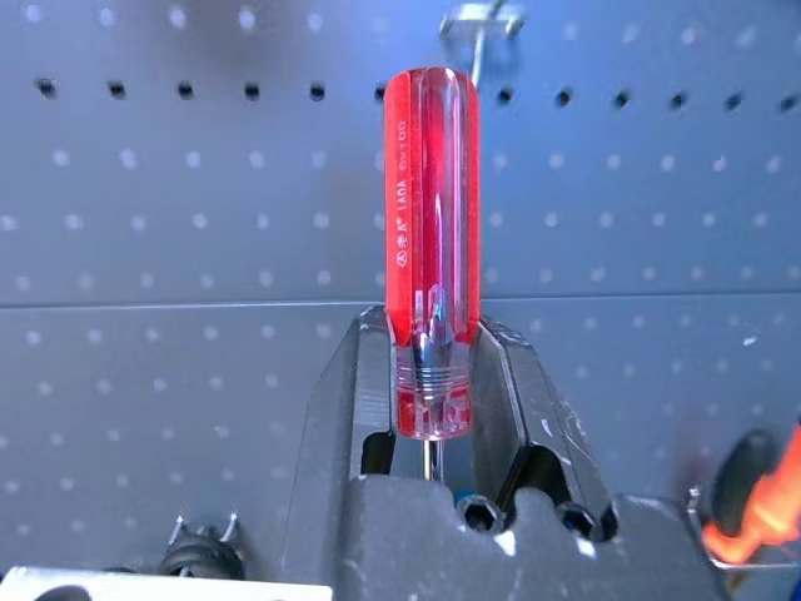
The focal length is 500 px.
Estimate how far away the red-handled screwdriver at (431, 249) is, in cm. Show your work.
Physical size ≈ 9.2 cm
Edges: (430, 68), (434, 440)
Size in pixels = √((434 − 430)² + (440 − 68)²) = 372 px
Depth = focal length × physical size / size in pixels = 500 × 9.2 / 372 = 12.4 cm
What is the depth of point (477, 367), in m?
0.119
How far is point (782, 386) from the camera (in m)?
0.240
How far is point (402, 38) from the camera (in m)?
0.189
